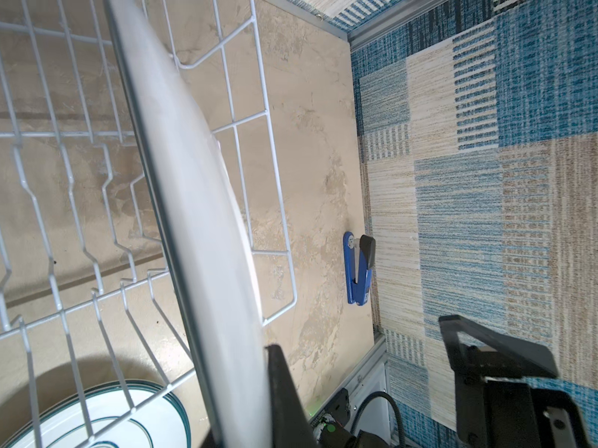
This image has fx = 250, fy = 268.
- Checking: how far is the stapler at pixel <359, 271> from my camera right now?
A: 58.1 cm B: 17.1 cm C: 31.5 cm D: 107.0 cm
- A: 58.1 cm
- is pixel <186, 207> more distant from the lens than pixel <410, 93>
A: No B: Yes
- A: No
- How far back from the lens is pixel <371, 331>?
A: 144.0 cm B: 69.4 cm
- B: 69.4 cm
- How much distance separates the camera from pixel <502, 39>?
A: 80.8 cm B: 49.6 cm
- B: 49.6 cm
- Where along the depth axis is pixel <354, 26>, counting from the camera?
A: 104.3 cm B: 60.7 cm
- B: 60.7 cm
- Need the farther of pixel <498, 318> and pixel <107, 323> from the camera.
A: pixel <107, 323> B: pixel <498, 318>
- B: pixel <498, 318>
